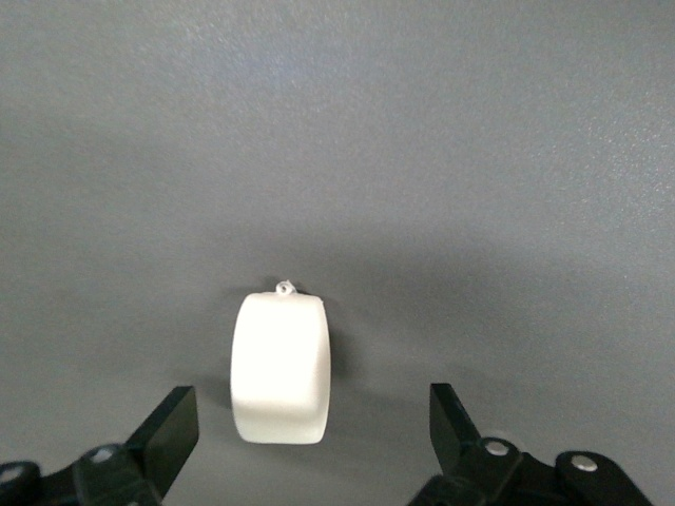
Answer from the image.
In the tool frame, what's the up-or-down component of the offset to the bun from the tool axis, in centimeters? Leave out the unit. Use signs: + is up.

2.3

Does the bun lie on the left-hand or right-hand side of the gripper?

left

